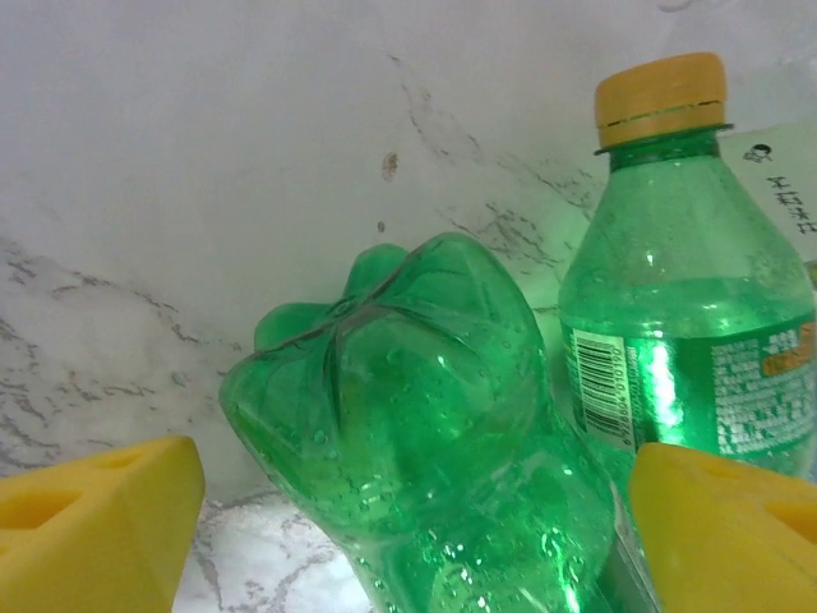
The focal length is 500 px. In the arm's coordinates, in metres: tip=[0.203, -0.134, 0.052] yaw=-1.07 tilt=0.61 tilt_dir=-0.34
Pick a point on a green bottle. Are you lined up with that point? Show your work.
Green bottle: at (687, 303)
Where the gripper would land, going straight down: (411, 460)
Error right in the picture ≈ 0.065 m
Error up in the picture ≈ 0.028 m
Picture right, in the arm's axes = (cos(yaw), sin(yaw)) = (cos(-1.07), sin(-1.07)) = (0.480, -0.877)
Picture up, in the arm's axes = (-sin(yaw), cos(yaw)) = (0.877, 0.480)
Move = error right × picture right + error up × picture up = 0.065 × (0.480, -0.877) + 0.028 × (0.877, 0.480) = (0.056, -0.044) m
Target = tip + move = (0.203, -0.134) + (0.056, -0.044) = (0.259, -0.178) m
Length of the move = √(0.056² + (-0.044)²) = 0.071 m
Lined up (within 0.02 m)? 0.071 ≥ 0.02, so no
